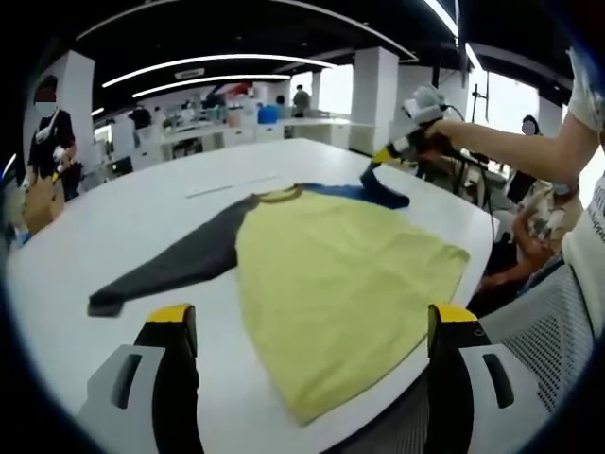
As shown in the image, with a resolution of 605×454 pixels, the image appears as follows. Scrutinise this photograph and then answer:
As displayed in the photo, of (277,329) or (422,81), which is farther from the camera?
(422,81)

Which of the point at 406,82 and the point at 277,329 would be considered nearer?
the point at 277,329

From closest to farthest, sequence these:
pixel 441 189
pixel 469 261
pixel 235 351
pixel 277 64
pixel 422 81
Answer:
pixel 235 351 < pixel 469 261 < pixel 441 189 < pixel 422 81 < pixel 277 64

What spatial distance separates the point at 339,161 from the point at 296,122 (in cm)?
219.3

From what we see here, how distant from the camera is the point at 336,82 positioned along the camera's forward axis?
4.361 m

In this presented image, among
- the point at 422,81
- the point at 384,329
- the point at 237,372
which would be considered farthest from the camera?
the point at 422,81

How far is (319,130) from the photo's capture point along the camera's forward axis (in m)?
2.973

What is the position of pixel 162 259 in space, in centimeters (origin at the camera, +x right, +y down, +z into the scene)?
(-24.5, 5.9, 26.0)

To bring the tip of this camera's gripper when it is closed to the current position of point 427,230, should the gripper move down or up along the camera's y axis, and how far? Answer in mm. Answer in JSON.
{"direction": "up", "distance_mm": 36}

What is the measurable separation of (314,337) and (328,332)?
0.017 meters

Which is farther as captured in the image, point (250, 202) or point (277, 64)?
point (277, 64)

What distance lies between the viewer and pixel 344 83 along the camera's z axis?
4184 mm

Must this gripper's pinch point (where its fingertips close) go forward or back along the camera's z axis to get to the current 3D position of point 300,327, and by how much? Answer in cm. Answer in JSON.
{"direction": "forward", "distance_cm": 7.7}

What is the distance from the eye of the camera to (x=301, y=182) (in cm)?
55.8

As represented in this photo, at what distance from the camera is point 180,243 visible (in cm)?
30.0

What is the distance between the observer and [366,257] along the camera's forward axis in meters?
0.301

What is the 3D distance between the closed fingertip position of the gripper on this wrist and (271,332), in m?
0.106

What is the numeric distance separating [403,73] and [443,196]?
481.3cm

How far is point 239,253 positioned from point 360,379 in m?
0.240

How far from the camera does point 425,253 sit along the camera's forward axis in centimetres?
30.6

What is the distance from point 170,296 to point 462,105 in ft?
15.966

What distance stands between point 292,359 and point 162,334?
0.479 ft

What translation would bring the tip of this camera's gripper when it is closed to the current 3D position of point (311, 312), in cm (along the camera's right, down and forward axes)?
(0.3, 5.4, 9.5)

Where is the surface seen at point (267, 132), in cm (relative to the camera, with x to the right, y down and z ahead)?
(-54.1, -114.3, 231.3)

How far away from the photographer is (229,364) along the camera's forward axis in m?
0.156

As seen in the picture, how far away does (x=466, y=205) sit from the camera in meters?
0.495

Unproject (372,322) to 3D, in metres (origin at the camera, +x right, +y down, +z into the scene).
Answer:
(0.072, 0.115, 0.207)
